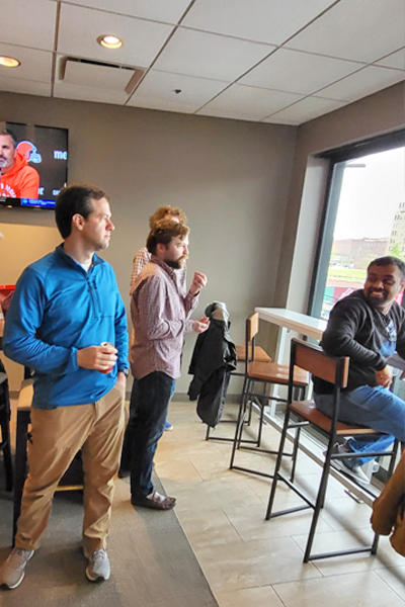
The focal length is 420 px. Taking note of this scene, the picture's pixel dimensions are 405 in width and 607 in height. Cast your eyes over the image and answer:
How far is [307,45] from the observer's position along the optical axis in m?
2.20

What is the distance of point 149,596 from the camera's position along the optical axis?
1.72 m

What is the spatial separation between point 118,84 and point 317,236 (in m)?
2.05

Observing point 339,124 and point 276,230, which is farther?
point 276,230

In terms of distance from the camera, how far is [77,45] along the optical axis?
240 centimetres

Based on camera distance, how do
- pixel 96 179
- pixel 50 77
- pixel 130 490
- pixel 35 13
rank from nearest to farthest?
pixel 35 13 < pixel 130 490 < pixel 50 77 < pixel 96 179

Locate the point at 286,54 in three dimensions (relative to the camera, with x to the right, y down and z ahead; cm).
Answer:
(46, -138, 232)

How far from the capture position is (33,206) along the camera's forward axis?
136 inches

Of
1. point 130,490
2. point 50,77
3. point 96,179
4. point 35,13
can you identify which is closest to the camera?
point 35,13

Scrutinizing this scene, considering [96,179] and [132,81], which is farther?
[96,179]

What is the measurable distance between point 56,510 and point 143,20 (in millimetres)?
2536

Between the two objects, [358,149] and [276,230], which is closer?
[358,149]

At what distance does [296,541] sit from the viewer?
2.15 m

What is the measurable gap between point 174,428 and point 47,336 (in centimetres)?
198

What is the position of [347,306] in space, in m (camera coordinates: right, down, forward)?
(0.75, 0.01, 2.16)

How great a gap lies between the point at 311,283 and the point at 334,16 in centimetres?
226

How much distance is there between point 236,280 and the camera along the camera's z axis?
157 inches

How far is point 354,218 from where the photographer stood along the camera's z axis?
11.0ft

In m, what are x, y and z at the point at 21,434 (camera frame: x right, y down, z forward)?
(-0.78, 0.57, 1.81)

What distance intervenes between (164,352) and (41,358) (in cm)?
72

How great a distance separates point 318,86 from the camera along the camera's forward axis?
2754 millimetres

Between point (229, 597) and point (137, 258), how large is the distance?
1.99 meters

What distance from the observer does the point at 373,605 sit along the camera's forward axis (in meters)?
1.79
